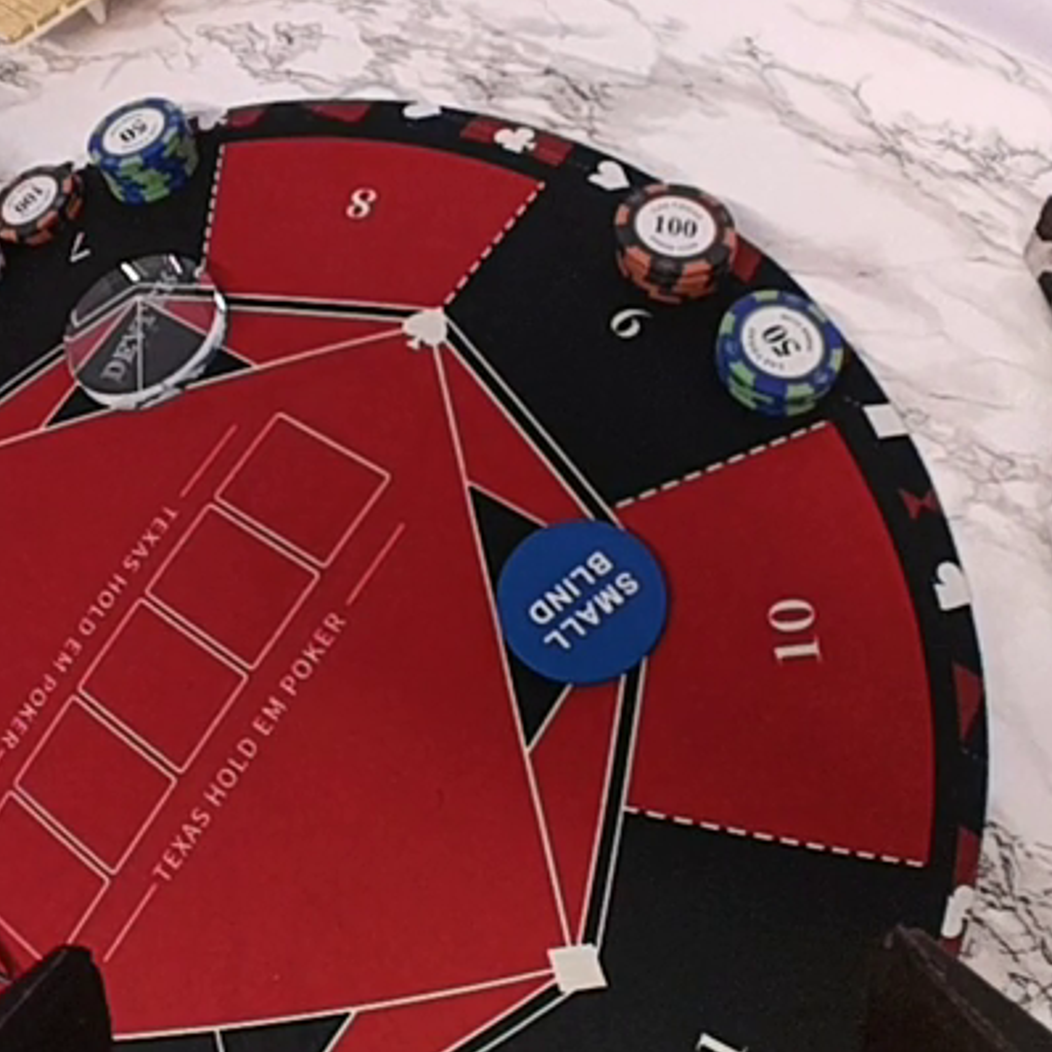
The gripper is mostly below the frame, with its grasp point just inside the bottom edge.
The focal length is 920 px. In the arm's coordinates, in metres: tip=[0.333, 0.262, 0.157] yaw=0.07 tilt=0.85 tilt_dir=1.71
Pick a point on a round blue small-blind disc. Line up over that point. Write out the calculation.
Round blue small-blind disc: pixel (582, 590)
Where the gripper would land: (528, 946)
Offset right in the picture ~ 0.019 m
Offset up in the picture ~ 0.098 m
Picture right, in the arm's axes = (cos(yaw), sin(yaw)) = (cos(0.07), sin(0.07)) = (0.998, 0.070)
Picture up, in the arm's axes = (-sin(yaw), cos(yaw)) = (-0.070, 0.998)
Move = offset right * picture right + offset up * picture up = 0.019 * (0.998, 0.070) + 0.098 * (-0.070, 0.998) = (0.012, 0.099) m
Target = tip + move = (0.333, 0.262) + (0.012, 0.099) = (0.345, 0.361) m
Length of the move = sqrt(0.012**2 + 0.099**2) = 0.100 m
Lined up to begin with (within 0.02 m)? 0.100 >= 0.02, so no
